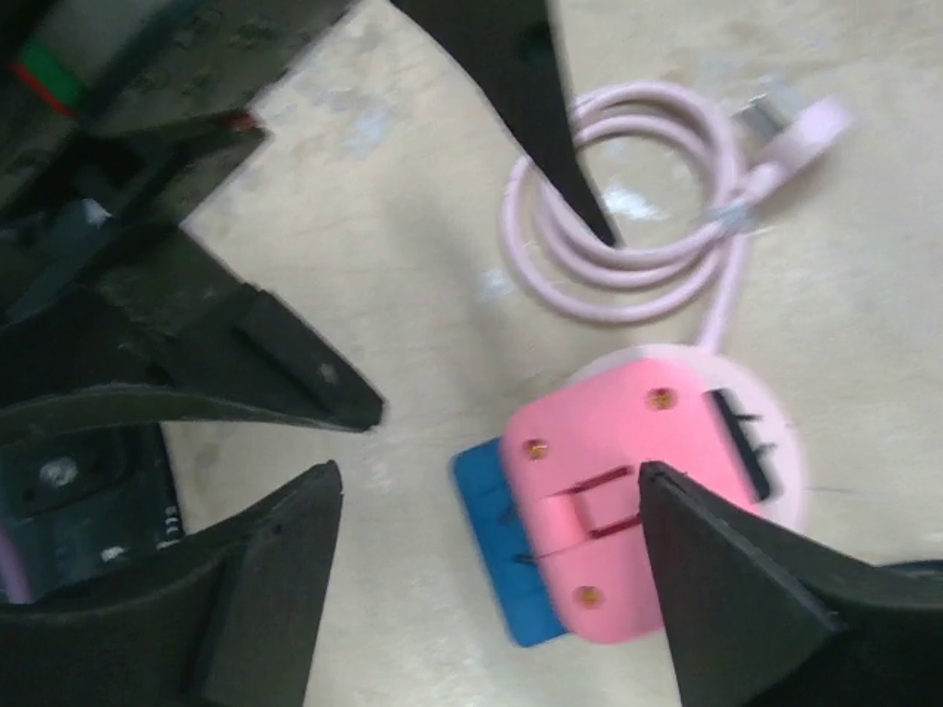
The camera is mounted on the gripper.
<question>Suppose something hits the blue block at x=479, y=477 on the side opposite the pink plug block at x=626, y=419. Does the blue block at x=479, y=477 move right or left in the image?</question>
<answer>right</answer>
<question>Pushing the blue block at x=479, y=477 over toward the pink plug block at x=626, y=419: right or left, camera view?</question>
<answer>right</answer>
